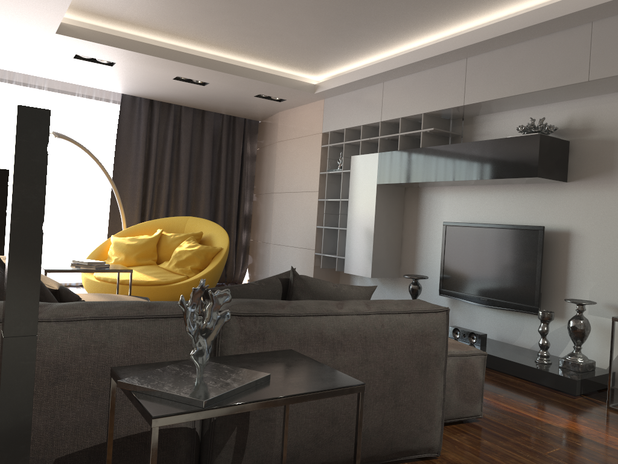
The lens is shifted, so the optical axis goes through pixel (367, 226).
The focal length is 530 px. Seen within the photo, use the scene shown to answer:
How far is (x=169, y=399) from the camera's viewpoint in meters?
1.31

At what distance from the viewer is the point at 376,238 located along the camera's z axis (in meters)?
5.45

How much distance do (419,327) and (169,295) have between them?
3472mm

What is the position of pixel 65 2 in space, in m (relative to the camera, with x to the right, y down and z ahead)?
(-2.19, -1.62, 3.85)

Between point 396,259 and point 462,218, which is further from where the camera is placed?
point 396,259

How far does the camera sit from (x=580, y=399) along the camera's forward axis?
3.40m

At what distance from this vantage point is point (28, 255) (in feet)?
4.42

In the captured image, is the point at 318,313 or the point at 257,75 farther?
the point at 257,75

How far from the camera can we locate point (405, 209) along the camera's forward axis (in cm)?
562

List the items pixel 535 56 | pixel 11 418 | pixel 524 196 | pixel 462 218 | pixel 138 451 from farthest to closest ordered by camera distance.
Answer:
pixel 462 218 → pixel 524 196 → pixel 535 56 → pixel 138 451 → pixel 11 418

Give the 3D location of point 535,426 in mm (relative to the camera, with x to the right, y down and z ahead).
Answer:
(909, 1079, 2873)

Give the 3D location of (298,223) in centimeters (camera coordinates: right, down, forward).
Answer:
(-87, -4, 668)

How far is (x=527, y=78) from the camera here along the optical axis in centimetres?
400

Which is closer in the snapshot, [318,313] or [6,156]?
[318,313]

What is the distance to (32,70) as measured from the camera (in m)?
5.87

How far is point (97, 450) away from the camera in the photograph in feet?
5.63

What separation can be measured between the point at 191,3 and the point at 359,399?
375cm

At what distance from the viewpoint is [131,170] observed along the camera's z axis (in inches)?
275

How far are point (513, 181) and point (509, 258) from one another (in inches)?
24.7

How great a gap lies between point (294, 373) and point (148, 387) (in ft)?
1.40

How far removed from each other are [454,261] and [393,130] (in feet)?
5.16

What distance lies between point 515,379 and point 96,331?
9.53 feet

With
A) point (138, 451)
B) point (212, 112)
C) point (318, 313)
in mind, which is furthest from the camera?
point (212, 112)
